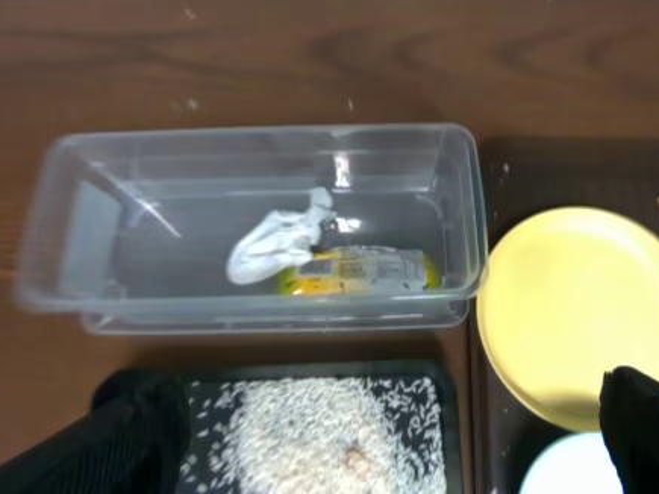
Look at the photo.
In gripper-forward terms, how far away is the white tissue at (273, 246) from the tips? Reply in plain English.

The gripper's remaining advance to be level with the white tissue at (273, 246) is 28.2 cm.

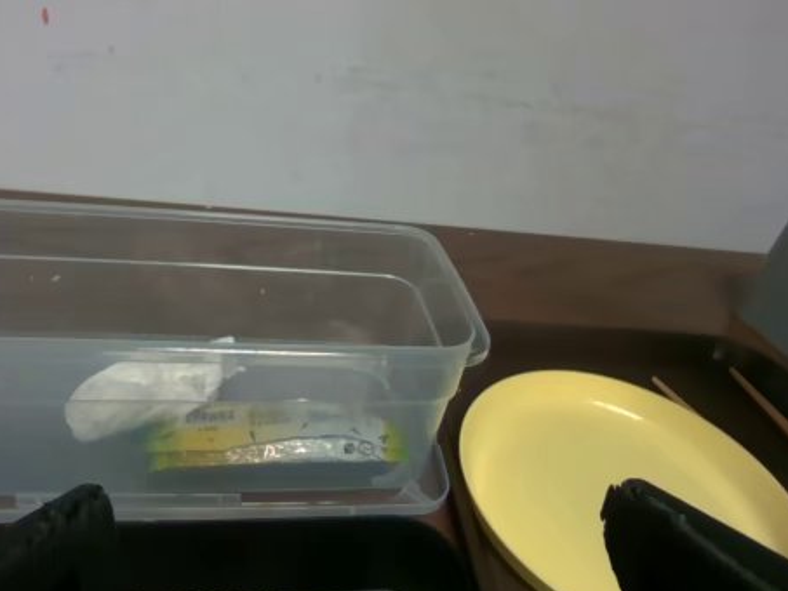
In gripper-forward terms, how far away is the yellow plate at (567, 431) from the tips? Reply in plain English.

The gripper's remaining advance to be level with the yellow plate at (567, 431) is 21.8 cm.

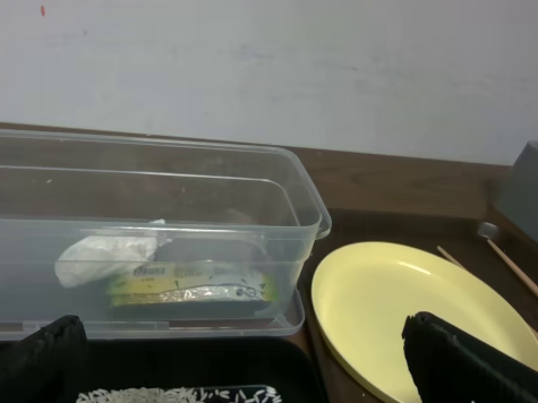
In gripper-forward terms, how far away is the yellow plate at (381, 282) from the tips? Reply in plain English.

The gripper's remaining advance to be level with the yellow plate at (381, 282) is 21.6 cm.

